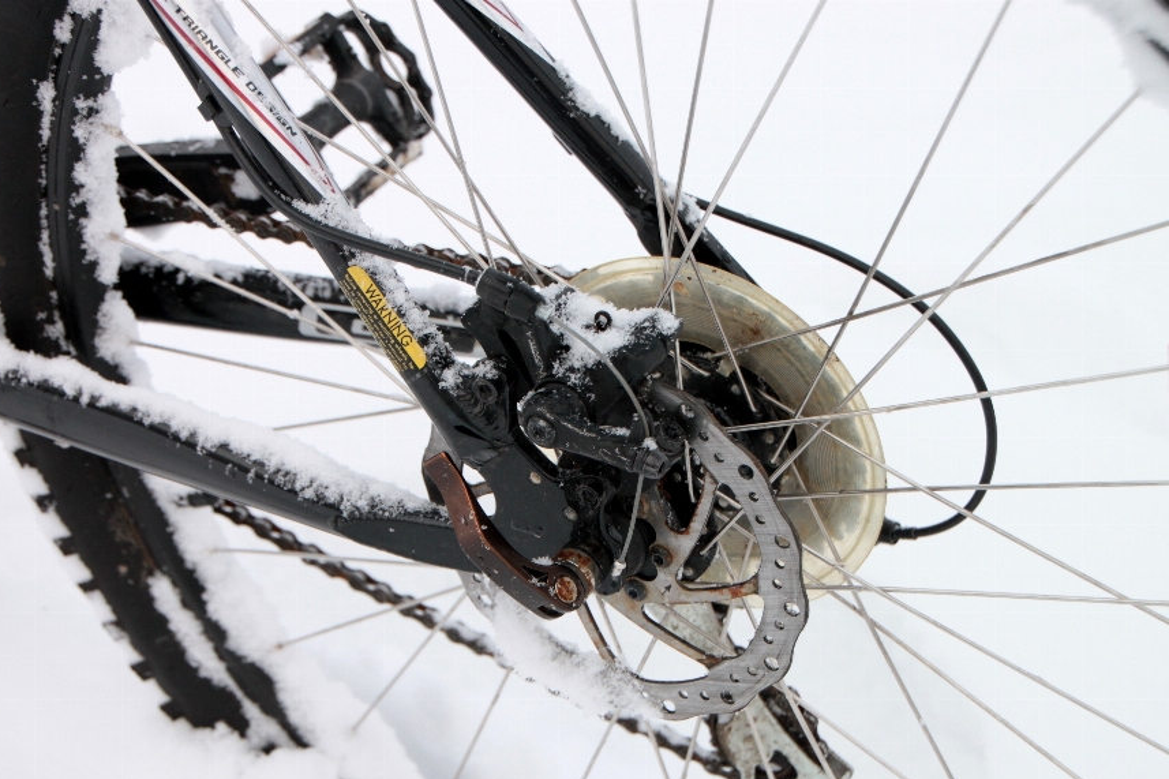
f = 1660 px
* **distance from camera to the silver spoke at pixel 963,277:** 78.8 centimetres.
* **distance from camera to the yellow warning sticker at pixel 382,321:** 79.1 centimetres.
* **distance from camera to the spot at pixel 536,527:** 80.6 centimetres.
